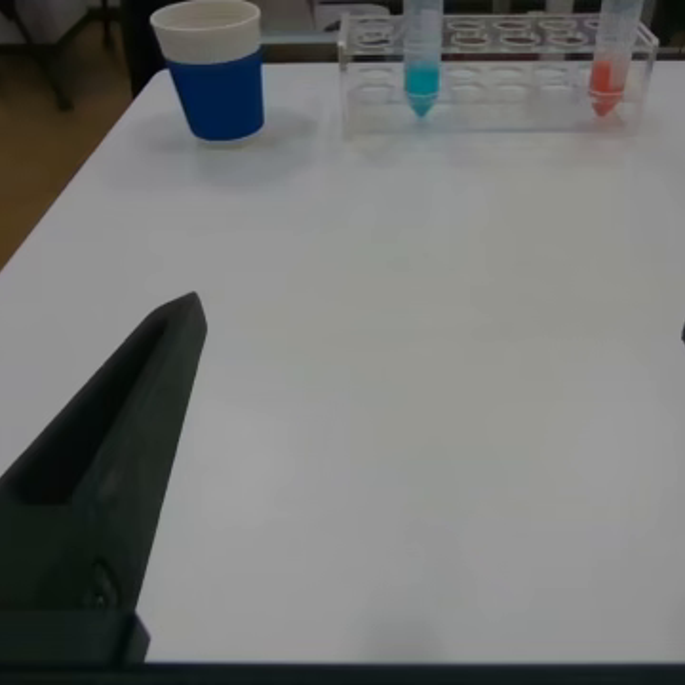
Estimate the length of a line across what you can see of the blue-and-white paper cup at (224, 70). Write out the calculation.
Physical size: about 6.2 cm
Opposite edges: (172, 72), (259, 69)
Apparent size = sqrt((259 - 172)^2 + (72 - 69)^2) = 87 px
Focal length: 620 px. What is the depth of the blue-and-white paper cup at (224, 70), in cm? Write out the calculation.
Distance from the camera = focal length * physical size / apparent size = 620 * 6.2 / 87 = 44.2 cm
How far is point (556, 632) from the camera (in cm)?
21.7
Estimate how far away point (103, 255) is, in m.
0.380
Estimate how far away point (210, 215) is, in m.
0.410
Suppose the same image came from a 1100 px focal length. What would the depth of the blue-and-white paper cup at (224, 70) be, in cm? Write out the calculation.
Distance from the camera = focal length * physical size / apparent size = 1100 * 6.2 / 87 = 78.4 cm
